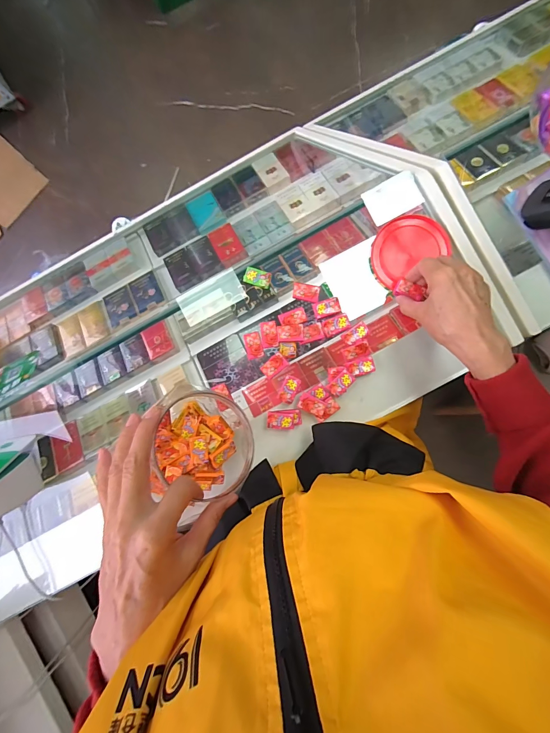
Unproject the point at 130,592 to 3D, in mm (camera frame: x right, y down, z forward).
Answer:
(-105, 164, 230)

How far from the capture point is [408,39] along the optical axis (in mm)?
1264

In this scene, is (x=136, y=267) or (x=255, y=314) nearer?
(x=255, y=314)

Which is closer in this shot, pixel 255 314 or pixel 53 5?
pixel 255 314

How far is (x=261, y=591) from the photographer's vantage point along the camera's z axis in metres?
0.196

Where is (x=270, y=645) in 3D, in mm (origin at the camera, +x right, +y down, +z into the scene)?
(-3, 150, 171)

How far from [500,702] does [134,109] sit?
173.7cm

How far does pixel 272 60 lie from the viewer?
1.245m

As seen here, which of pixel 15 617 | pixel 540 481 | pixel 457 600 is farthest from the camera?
pixel 15 617

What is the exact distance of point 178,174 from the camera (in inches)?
52.06

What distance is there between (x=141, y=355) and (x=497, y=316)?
60.2 centimetres

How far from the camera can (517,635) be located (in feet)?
0.452

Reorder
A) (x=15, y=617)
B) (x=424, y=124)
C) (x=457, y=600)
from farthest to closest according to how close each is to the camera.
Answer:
(x=424, y=124), (x=15, y=617), (x=457, y=600)

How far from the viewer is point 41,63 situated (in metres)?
1.204

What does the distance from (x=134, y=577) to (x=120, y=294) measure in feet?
1.945

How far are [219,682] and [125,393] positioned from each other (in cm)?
53.8

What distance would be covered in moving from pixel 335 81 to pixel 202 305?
4.091ft

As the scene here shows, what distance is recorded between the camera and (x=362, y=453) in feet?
1.234

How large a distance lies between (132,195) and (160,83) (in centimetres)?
46.1

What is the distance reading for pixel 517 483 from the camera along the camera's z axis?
1.037 feet

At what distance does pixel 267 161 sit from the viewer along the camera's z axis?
2.329 feet

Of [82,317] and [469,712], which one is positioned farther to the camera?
[82,317]

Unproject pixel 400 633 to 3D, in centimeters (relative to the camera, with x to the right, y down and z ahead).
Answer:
(6.0, 12.7, 15.1)
